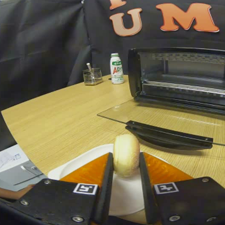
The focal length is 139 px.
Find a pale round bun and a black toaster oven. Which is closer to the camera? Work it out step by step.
Pale round bun: at (126, 155), depth ≈ 12.9 cm
Black toaster oven: at (199, 80), depth ≈ 39.2 cm
Depths: 12.9 < 39.2
Closer to the camera: pale round bun
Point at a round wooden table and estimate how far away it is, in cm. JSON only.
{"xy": [63, 118], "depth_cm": 40.9}
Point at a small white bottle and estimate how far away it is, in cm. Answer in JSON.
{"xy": [117, 68], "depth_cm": 73.1}
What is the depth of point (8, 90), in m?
0.809
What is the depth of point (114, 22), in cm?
102.9
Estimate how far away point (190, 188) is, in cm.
6.3
